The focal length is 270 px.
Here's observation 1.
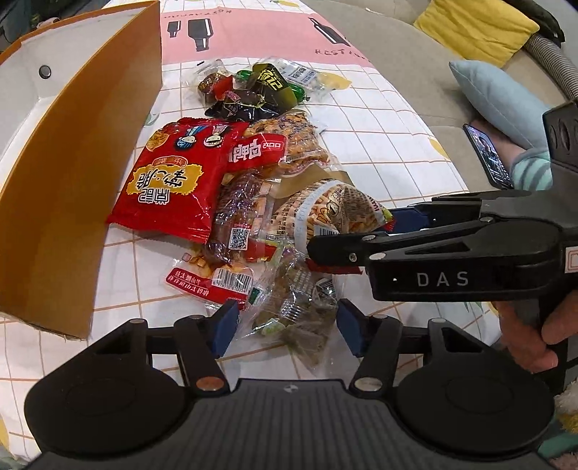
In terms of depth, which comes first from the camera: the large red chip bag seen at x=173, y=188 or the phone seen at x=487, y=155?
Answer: Closer: the large red chip bag
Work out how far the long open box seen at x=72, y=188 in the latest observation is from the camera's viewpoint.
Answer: Approximately 4.7 inches.
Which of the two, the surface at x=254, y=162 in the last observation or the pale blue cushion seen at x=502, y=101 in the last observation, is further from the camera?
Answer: The pale blue cushion seen at x=502, y=101 in the last observation is further away.
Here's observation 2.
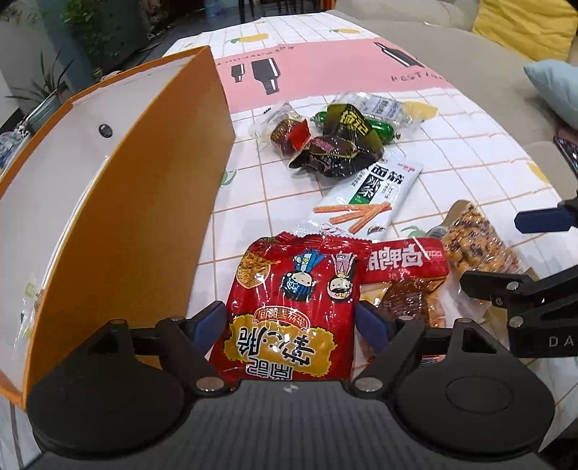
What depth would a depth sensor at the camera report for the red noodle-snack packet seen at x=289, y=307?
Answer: Maybe 5.8 inches.
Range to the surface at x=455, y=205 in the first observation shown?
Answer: Close to 6.2 inches.
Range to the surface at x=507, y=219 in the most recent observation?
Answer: 7.7 inches, roughly.
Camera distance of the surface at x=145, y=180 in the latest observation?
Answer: Its depth is about 5.3 inches.
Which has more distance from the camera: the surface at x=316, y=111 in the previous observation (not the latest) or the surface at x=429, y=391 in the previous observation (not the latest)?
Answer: The surface at x=316, y=111 in the previous observation (not the latest) is the farther one.
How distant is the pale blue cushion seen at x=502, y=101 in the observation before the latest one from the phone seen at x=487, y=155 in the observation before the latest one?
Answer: Roughly 5.1 inches in a straight line.
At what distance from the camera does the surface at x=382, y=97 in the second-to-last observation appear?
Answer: The depth is 13.8 inches.
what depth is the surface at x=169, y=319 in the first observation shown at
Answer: Depth: 6.6 inches.
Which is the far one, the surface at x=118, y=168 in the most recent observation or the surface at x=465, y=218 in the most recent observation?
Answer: It would be the surface at x=465, y=218 in the most recent observation.
